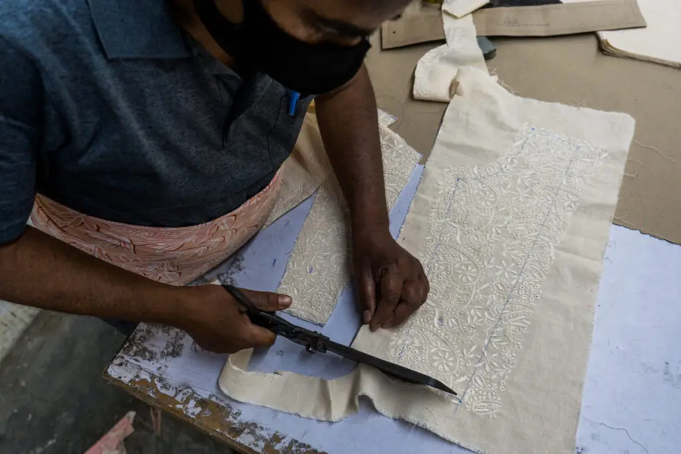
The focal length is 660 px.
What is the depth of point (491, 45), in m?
0.987
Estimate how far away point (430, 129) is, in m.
0.923
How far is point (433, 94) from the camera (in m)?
0.946
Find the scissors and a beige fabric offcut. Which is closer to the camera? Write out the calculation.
Scissors: at (328, 344), depth ≈ 71.7 cm
Beige fabric offcut: at (334, 235), depth ≈ 82.4 cm
Comparison: 71.7 < 82.4
Answer: scissors
